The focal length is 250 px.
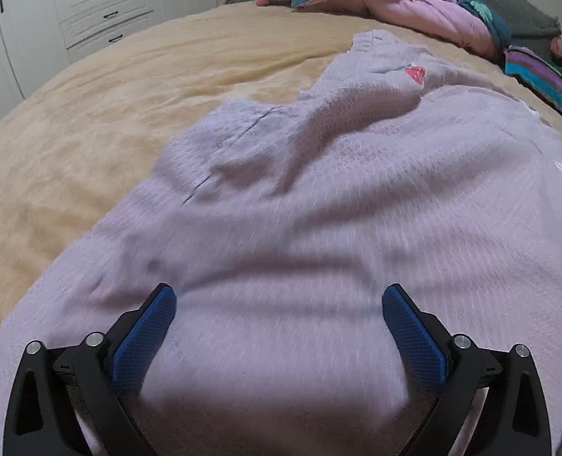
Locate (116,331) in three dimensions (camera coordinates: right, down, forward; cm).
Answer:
(-5.6, 3.6, 6.8)

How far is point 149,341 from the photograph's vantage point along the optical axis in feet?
0.254

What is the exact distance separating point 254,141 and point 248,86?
0.150 meters

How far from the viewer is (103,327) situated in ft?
0.270

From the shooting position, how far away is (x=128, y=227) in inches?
4.18

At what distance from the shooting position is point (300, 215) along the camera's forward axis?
0.106 m

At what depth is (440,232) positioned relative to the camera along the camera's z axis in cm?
11.1

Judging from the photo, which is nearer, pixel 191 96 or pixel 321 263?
pixel 321 263

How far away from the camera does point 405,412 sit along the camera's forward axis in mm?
70

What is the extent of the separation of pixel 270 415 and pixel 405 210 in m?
0.109

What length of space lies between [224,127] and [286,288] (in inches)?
3.57

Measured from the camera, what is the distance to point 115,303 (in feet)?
0.301

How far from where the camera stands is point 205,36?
1.386 feet

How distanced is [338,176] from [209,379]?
10.1cm

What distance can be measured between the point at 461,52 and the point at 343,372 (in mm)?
1023

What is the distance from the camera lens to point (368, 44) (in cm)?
30.5

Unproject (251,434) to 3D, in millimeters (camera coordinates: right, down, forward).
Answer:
(-10, 75, 68)

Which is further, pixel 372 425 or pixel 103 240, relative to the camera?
pixel 103 240

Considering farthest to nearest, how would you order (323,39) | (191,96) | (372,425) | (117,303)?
(323,39) > (191,96) > (117,303) > (372,425)

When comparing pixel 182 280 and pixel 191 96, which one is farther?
pixel 191 96

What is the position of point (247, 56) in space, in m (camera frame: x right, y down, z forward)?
(-0.047, -0.243, 0.296)

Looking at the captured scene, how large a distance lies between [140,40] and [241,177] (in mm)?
743

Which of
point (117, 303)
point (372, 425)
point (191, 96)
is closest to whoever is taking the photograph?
point (372, 425)
